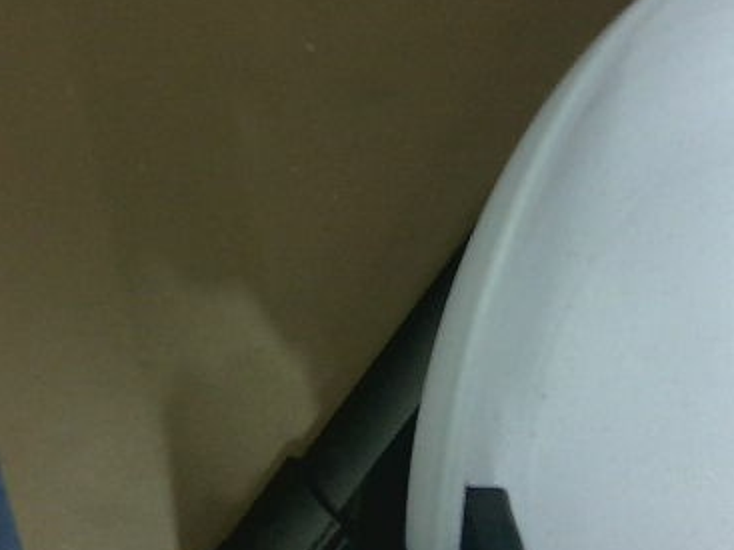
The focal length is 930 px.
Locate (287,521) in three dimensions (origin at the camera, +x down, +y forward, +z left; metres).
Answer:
(0.054, 0.207, 0.018)

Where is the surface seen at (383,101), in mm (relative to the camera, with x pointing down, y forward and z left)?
(-35, 186, -3)

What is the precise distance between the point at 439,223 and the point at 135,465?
0.082 metres

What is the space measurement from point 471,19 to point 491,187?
37 mm

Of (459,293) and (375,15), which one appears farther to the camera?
(375,15)

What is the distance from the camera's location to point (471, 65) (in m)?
0.189

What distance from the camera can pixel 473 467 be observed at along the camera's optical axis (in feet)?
0.541

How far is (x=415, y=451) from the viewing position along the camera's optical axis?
14.3 centimetres

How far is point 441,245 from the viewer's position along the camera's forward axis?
201mm

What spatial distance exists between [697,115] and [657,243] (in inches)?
1.01

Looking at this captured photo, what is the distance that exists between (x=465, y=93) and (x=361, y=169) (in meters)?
0.027

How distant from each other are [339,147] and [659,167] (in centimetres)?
6.2

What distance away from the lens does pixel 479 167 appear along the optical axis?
198 mm

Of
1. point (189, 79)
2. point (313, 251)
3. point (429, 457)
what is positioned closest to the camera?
point (429, 457)

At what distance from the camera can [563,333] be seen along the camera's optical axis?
17.6cm

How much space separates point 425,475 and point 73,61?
95 millimetres

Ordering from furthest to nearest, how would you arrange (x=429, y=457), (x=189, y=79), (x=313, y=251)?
(x=313, y=251) > (x=189, y=79) > (x=429, y=457)

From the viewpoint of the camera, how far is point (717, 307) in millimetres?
190

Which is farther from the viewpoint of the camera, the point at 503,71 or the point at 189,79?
the point at 503,71

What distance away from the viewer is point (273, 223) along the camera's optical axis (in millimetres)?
187

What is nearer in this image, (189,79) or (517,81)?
(189,79)

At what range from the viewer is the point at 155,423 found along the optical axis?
19.4cm

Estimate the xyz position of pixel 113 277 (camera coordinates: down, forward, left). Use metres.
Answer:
(0.000, 0.180, 0.049)
